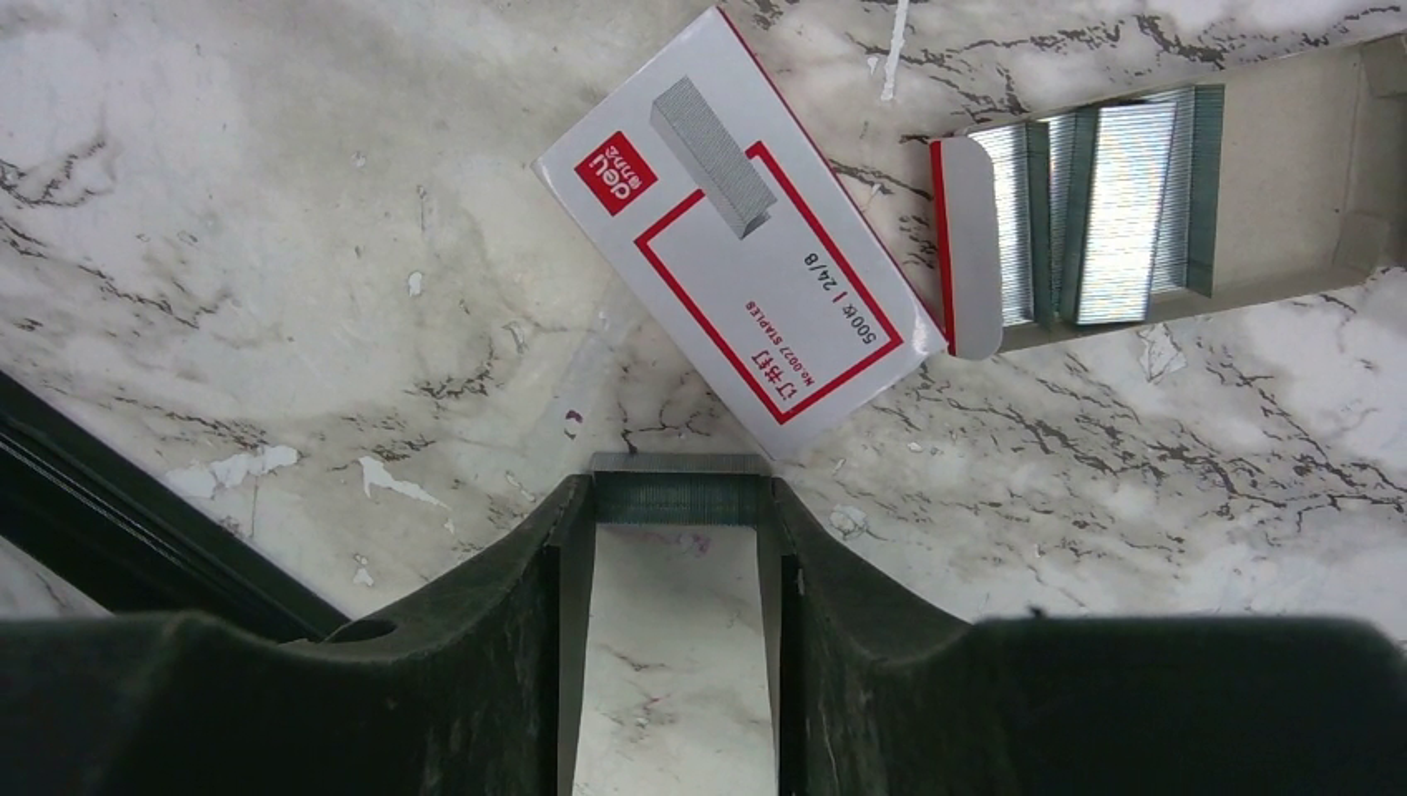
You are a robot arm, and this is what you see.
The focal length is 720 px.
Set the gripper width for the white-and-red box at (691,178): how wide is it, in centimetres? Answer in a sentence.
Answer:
Width-wise, the white-and-red box at (691,178) comes in at 3.8 centimetres.
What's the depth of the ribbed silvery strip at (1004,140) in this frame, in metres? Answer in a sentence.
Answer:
Seen from the camera, the ribbed silvery strip at (1004,140) lies at a depth of 0.118 metres.
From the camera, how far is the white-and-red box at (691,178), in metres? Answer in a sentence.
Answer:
From the viewpoint of this photo, the white-and-red box at (691,178) is 0.118 metres away.
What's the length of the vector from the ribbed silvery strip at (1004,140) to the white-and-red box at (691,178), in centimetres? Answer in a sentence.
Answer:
Going straight from the ribbed silvery strip at (1004,140) to the white-and-red box at (691,178) covers 5.2 centimetres.
